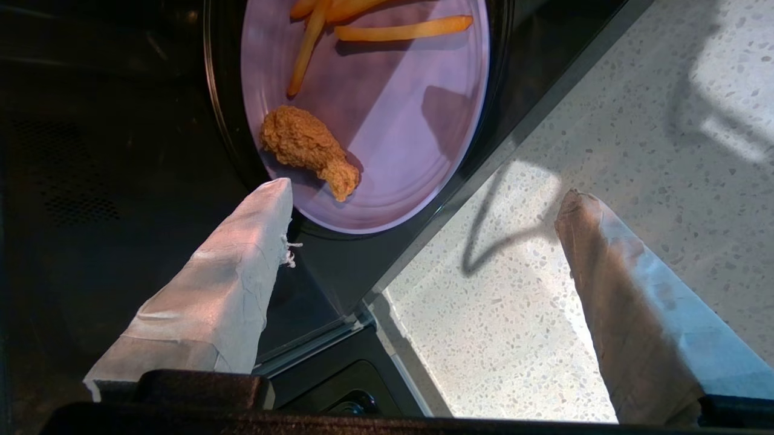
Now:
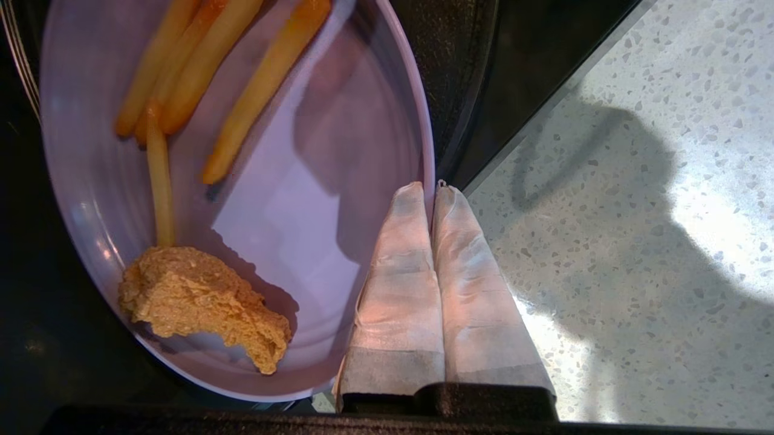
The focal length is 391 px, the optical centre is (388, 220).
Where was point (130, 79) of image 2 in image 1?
[281, 88]
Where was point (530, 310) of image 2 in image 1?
[541, 262]
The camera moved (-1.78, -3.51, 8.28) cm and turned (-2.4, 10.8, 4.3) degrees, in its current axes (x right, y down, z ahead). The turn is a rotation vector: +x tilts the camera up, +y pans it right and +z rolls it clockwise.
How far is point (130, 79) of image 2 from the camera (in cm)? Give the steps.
Same point in image 1: (281, 88)
Lens distortion: small
Corrected for the turn = (281, 88) rotated by (2.4, -10.8, -4.3) degrees = (182, 71)
Parallax in x = 182 − 130 = 52 px
Pixels from centre = 182 − 388 = -206 px
Depth = (focal length × move right − pixels from centre × move ahead) ÷ parallax = (391 × (-1.78) − (-206) × 8.28) ÷ 52 = (-695.98 − (-1705.68)) ÷ 52 = 1009.7 ÷ 52 = 19.4 cm
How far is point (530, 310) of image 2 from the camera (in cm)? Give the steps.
Same point in image 1: (541, 262)
Lens distortion: small
Corrected for the turn = (541, 262) rotated by (2.4, -10.8, -4.3) degrees = (463, 235)
Parallax in y = 235 − 310 = -75 px
Pixels from centre = 235 − 220 = 15 px
Depth = (focal length × move down − pixels from centre × move ahead) ÷ parallax = (391 × (-3.51) − 15 × 8.28) ÷ (-75) = (-1372.41 − 124.2) ÷ (-75) = -1496.61 ÷ (-75) = 20.0 cm
